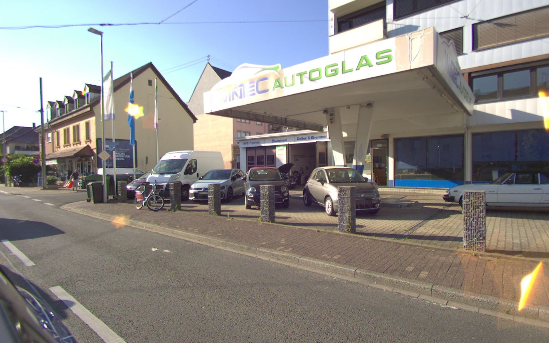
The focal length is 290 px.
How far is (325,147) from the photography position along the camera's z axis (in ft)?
65.5

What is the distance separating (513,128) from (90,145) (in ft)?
107

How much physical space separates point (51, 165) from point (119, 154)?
9525 mm

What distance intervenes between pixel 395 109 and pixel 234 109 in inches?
289

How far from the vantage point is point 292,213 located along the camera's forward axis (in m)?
9.33

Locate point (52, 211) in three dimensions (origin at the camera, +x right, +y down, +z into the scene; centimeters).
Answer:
(-955, 174, 1250)

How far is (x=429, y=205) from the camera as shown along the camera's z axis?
1035cm

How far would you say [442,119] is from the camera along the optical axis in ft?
46.7

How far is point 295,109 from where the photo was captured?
40.9ft

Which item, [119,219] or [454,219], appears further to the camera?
[119,219]

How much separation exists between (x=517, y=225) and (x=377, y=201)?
3.14 m

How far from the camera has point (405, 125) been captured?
15.3 meters

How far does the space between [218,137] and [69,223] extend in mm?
34476

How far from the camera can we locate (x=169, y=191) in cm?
1079

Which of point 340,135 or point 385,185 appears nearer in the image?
point 340,135

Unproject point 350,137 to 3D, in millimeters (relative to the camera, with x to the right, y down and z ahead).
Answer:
(5066, -2017, 18068)

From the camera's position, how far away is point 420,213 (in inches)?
340

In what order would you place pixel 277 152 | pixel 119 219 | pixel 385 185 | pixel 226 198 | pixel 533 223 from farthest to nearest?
pixel 277 152
pixel 385 185
pixel 226 198
pixel 119 219
pixel 533 223

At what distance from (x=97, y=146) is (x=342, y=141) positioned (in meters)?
24.8

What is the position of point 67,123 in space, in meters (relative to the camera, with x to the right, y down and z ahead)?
(-23.06, -5.24, 32.47)

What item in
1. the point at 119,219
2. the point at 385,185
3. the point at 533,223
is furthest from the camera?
the point at 385,185

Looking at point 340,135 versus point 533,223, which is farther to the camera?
point 340,135

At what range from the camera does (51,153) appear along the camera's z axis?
37.7 m
